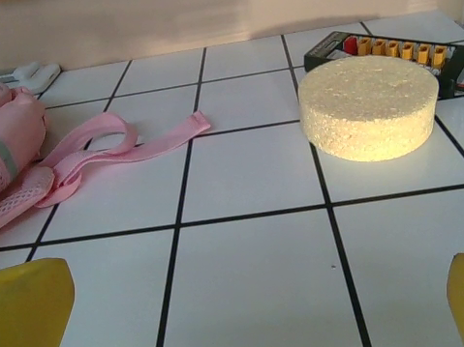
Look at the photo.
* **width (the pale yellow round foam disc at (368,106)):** 0.093 m.
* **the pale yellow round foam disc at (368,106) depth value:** 0.267 m.
